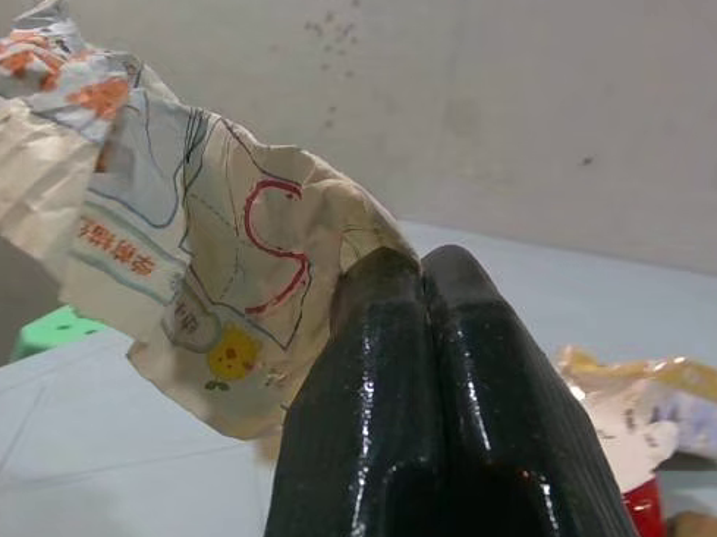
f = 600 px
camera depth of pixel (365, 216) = 10.2 cm
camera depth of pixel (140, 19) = 100.0 cm
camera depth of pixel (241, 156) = 11.3 cm
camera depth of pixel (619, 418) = 29.4 cm
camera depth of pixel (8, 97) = 11.8 cm
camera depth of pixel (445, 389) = 6.5 cm
